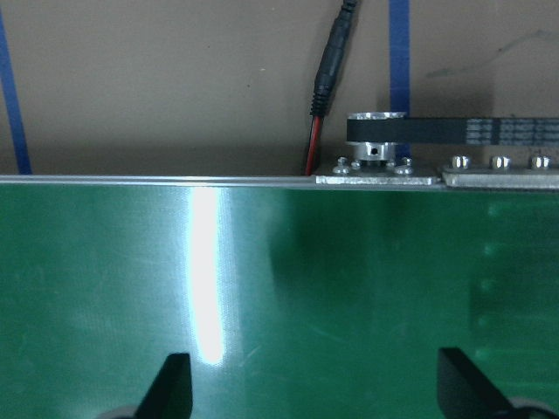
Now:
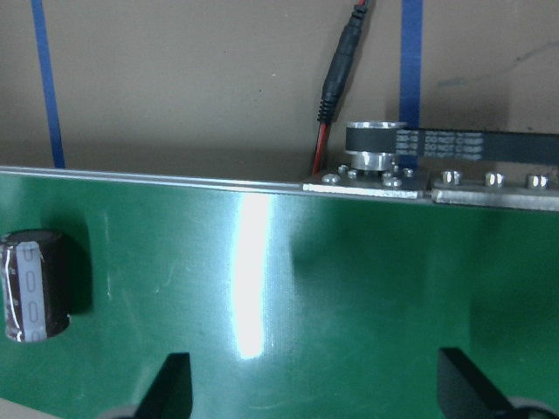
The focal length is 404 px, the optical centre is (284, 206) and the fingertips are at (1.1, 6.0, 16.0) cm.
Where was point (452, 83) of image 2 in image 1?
[440, 74]
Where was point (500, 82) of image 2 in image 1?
[484, 72]
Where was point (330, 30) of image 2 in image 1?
[319, 24]
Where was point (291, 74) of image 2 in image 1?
[280, 68]
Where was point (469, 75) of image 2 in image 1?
[455, 66]
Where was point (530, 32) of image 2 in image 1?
[510, 24]
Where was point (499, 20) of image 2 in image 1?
[481, 13]
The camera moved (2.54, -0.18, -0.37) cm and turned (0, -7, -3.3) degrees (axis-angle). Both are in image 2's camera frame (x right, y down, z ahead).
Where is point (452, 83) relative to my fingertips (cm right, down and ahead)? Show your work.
Same point in image 1: (440, 74)
Lens distortion: small
With the camera's turn undone = (440, 74) rotated by (0, 7, 3.3) degrees = (508, 77)
Parallax in x = 508 - 452 = 56 px
Pixels from centre = 508 - 284 = 224 px
Depth = (focal length * move right - pixels from centre * move ahead) / parallax = (404 * 2.54 - 224 * (-0.37)) / 56 = (1026.16 - (-82.88)) / 56 = 1109.04 / 56 = 19.8 cm
Right of the camera = (x - centre x) * depth / focal length = (452 - 284) * 19.8 / 404 = 8.2 cm
Down from the camera = (y - centre y) * depth / focal length = (83 - 206) * 19.8 / 404 = -6.0 cm
From the fingertips = (right, down, depth) - fingertips = (8.2, -6.0, 19.8) - (1.1, 6.0, 16.0) = (7.1, -12.0, 3.8) cm
Between the fingers? no
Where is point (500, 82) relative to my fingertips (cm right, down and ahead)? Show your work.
Same point in image 1: (484, 72)
Lens distortion: small
With the camera's turn undone = (484, 72) rotated by (0, 7, 3.3) degrees = (558, 76)
Parallax in x = 558 - 500 = 58 px
Pixels from centre = 558 - 284 = 274 px
Depth = (focal length * move right - pixels from centre * move ahead) / parallax = (404 * 2.54 - 274 * (-0.37)) / 58 = (1026.16 - (-101.38)) / 58 = 1127.54 / 58 = 19.4 cm
Right of the camera = (x - centre x) * depth / focal length = (500 - 284) * 19.4 / 404 = 10.4 cm
Down from the camera = (y - centre y) * depth / focal length = (82 - 206) * 19.4 / 404 = -6.0 cm
From the fingertips = (right, down, depth) - fingertips = (10.4, -6.0, 19.4) - (1.1, 6.0, 16.0) = (9.3, -12.0, 3.4) cm
Between the fingers? no
